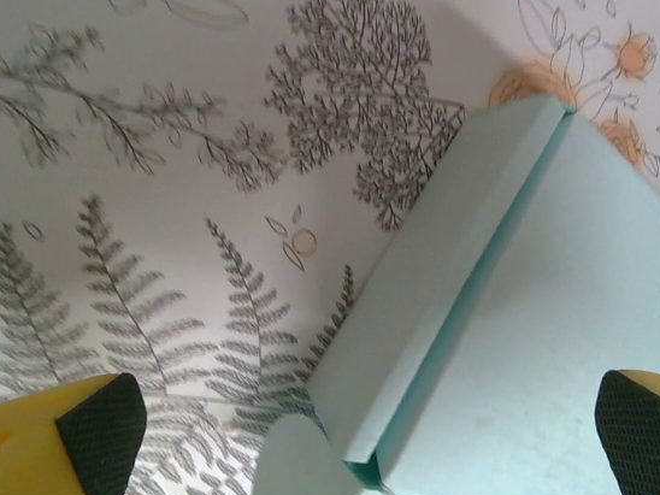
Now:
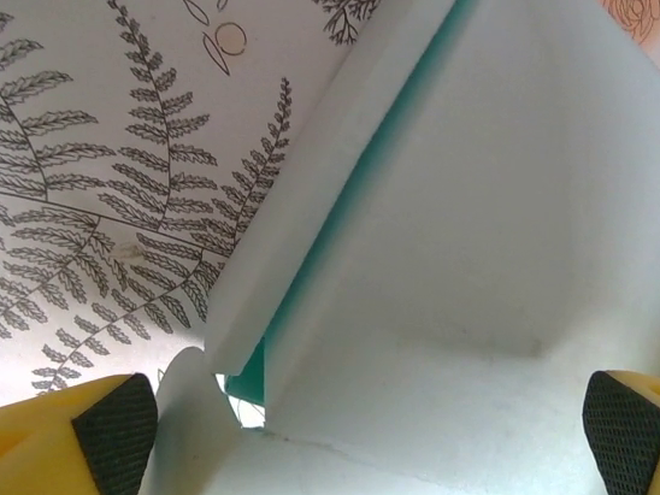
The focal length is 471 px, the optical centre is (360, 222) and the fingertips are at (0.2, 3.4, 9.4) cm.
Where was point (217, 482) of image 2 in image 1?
out of view
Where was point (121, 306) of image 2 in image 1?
[223, 472]
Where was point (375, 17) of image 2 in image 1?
[420, 202]
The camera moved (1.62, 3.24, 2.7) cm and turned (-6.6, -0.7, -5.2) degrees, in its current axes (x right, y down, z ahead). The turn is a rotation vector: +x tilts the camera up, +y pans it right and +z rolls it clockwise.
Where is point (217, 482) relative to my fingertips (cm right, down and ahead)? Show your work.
Match in image 1: out of view, so can't triangulate
Depth by eye ≈ 8.9 cm
Right of the camera = (x - centre x) × depth / focal length = (217 - 360) × 8.9 / 471 = -2.7 cm
Down from the camera = (y - centre y) × depth / focal length = (482 - 222) × 8.9 / 471 = 4.9 cm
Offset = (right, down, depth) - fingertips = (-2.7, 4.9, 8.9) - (0.2, 3.4, 9.4) = (-2.9, 1.5, -0.5) cm
Between the fingers? maybe
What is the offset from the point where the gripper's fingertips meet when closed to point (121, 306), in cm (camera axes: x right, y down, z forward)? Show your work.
Match in image 1: (223, 472)
Lens distortion: small
With the camera's turn undone = (223, 472) rotated by (6.6, 0.7, 5.2) degrees = (217, 393)
Shift in x = 217 - 121 = 96 px
Pixels from centre = 217 - 360 = -143 px
Depth = (focal length × move right - pixels from centre × move ahead) / shift = (471 × 1.62 - (-143) × 2.7) / 96 = (763.02 - (-386.1)) / 96 = 1149.12 / 96 = 12.0 cm
Right of the camera = (x - centre x) × depth / focal length = (121 - 360) × 12.0 / 471 = -6.1 cm
Down from the camera = (y - centre y) × depth / focal length = (306 - 222) × 12.0 / 471 = 2.1 cm
Offset = (right, down, depth) - fingertips = (-6.1, 2.1, 12.0) - (0.2, 3.4, 9.4) = (-6.3, -1.3, 2.6) cm
Between the fingers? no
